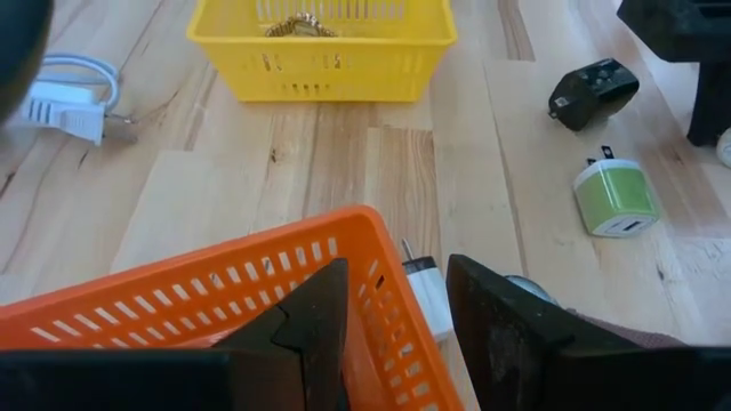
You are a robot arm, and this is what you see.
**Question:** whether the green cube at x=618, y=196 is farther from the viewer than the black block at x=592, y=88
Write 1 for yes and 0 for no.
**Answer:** 0

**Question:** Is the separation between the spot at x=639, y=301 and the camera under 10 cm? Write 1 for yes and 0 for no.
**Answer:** 0

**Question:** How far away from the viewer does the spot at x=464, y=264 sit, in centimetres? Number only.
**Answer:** 9.8

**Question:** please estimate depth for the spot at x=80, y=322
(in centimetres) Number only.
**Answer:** 14.1

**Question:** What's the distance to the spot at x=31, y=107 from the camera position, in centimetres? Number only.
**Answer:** 20.8

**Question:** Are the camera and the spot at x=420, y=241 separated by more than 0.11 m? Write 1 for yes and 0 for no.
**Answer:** 1

